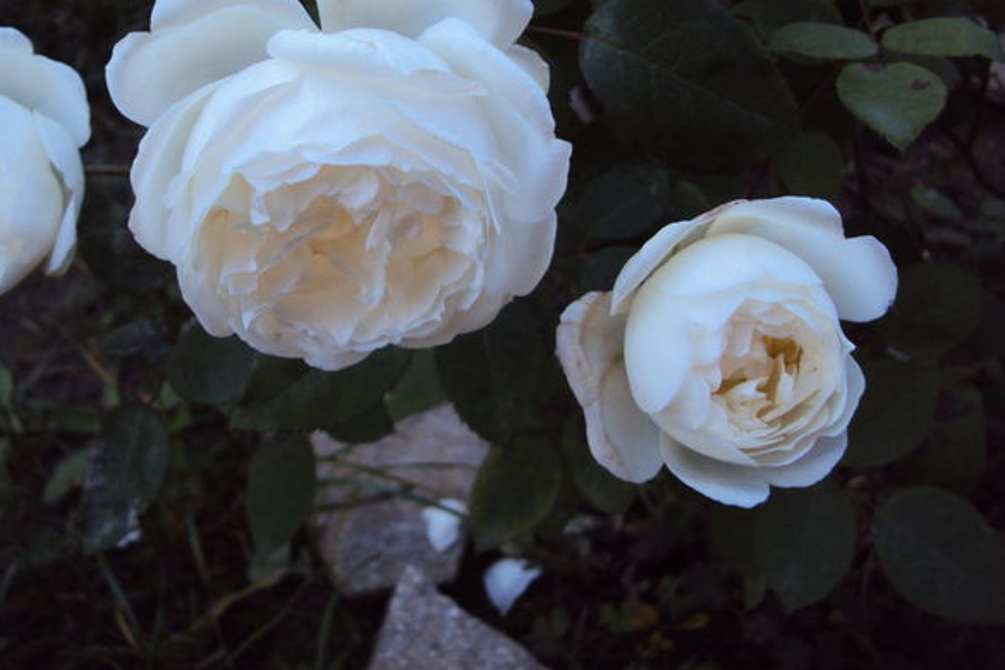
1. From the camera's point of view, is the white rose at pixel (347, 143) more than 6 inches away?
Yes
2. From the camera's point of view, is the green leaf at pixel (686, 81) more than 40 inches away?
No
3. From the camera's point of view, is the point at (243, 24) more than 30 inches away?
No
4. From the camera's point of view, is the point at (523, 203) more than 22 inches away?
No
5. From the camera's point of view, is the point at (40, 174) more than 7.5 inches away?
Yes
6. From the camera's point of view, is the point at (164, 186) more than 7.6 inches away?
Yes
